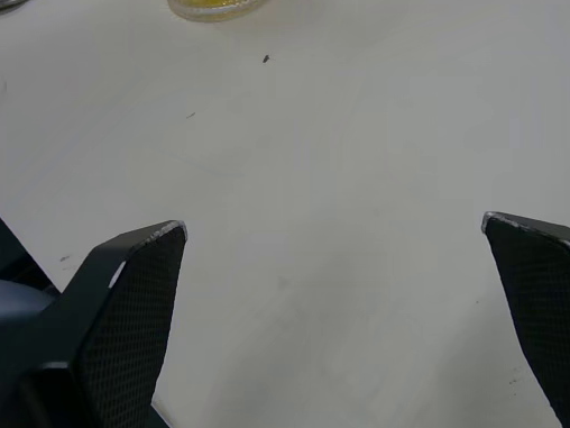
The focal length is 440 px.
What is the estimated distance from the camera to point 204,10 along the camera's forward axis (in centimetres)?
28.5

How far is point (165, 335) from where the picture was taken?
90mm

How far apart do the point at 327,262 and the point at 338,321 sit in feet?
0.080

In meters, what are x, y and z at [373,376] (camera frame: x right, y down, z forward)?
(0.029, 0.054, 0.146)

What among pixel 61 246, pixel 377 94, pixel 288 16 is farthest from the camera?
pixel 288 16

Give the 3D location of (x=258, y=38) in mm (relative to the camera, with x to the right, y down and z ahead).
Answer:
(-16, -109, 270)

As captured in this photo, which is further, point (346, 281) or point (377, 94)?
point (377, 94)

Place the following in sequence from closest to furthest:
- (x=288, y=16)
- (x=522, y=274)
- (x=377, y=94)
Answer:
(x=522, y=274), (x=377, y=94), (x=288, y=16)

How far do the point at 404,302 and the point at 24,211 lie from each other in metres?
0.166

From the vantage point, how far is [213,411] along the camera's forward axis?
0.141 m

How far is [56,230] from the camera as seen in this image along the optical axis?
0.189 m

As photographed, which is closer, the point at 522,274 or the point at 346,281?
the point at 522,274

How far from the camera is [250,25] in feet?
0.918

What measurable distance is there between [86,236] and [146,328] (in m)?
0.124

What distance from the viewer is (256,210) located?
0.189 m

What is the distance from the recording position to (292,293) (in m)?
0.165

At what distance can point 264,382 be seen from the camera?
0.146 metres

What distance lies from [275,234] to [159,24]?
186mm

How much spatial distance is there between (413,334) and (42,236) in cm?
15.5

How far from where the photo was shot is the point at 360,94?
23.3cm

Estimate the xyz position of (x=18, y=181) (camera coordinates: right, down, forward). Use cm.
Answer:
(-12.5, -1.5, 20.6)

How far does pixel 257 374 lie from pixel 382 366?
0.042 m

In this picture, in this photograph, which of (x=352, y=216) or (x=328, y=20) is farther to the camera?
(x=328, y=20)
